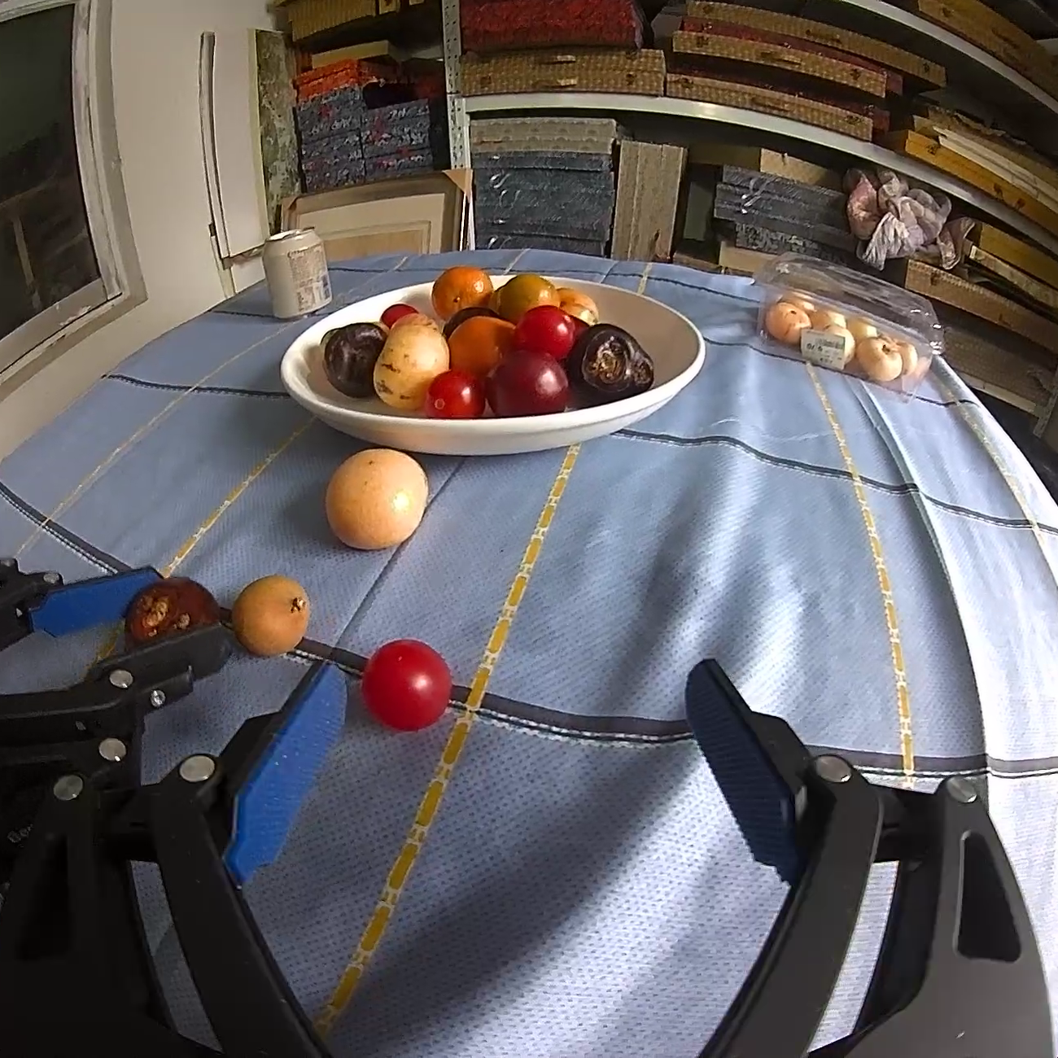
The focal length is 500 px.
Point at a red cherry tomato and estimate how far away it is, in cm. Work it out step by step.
Pixel: (406, 684)
Endpoints: (374, 653), (439, 717)
Apparent span = √((439 − 374)² + (717 − 653)²) = 91 px
Real span ≈ 2.6 cm
Depth = focal length × real span / apparent span = 500 × 2.6 / 91 = 14.3 cm
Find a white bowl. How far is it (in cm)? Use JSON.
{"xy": [664, 332], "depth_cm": 30.4}
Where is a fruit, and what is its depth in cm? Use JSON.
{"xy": [270, 611], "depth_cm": 15.2}
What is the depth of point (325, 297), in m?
0.448
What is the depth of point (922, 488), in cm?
22.1
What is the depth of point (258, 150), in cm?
107.6
